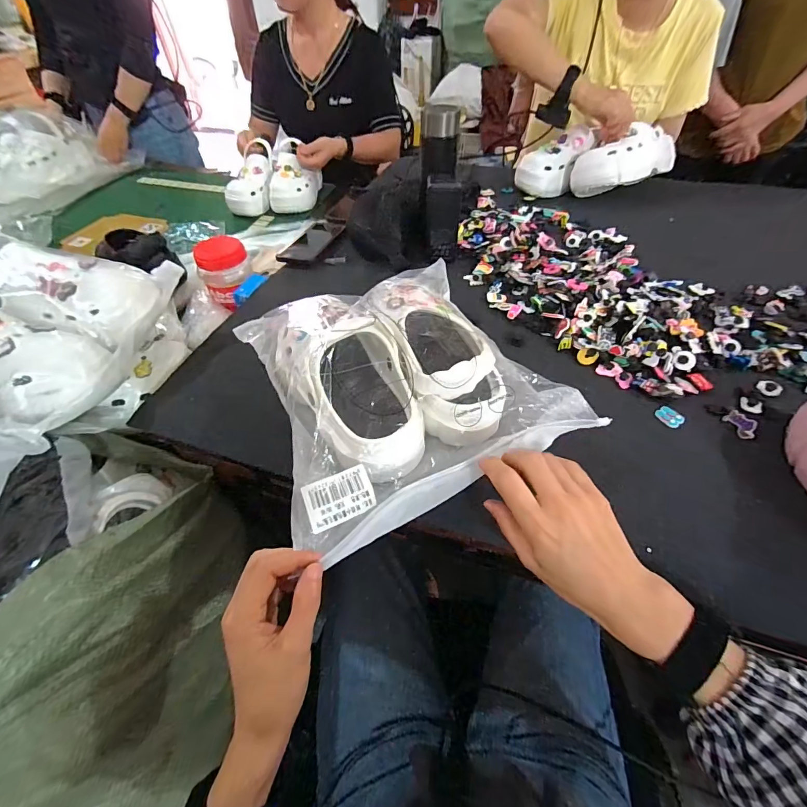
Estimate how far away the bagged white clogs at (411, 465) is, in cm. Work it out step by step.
Edges: (293, 547), (583, 397)
Physical span parallel to the image plane ≈ 35.2 cm
Span in the image = sqrt((583 - 293)^2 + (547 - 397)^2) = 326 px
Focal length ≈ 390 px
Distance = focal length * physical span / span in the image = 390 * 35.2 / 326 = 42.1 cm
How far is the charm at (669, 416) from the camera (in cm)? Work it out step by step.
Edges: (657, 408), (682, 425)
Physical span parallel to the image plane ≈ 3.5 cm
Span in the image = sqrt((682 - 657)^2 + (425 - 408)^2) = 30 px
Distance = focal length * physical span / span in the image = 390 * 3.5 / 30 = 45.5 cm
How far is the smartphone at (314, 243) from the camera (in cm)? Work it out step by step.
Edges: (276, 260), (344, 225)
Physical span parallel to the image plane ≈ 14.1 cm
Span in the image = sqrt((344 - 276)^2 + (260 - 225)^2) = 76 px
Distance = focal length * physical span / span in the image = 390 * 14.1 / 76 = 72.4 cm
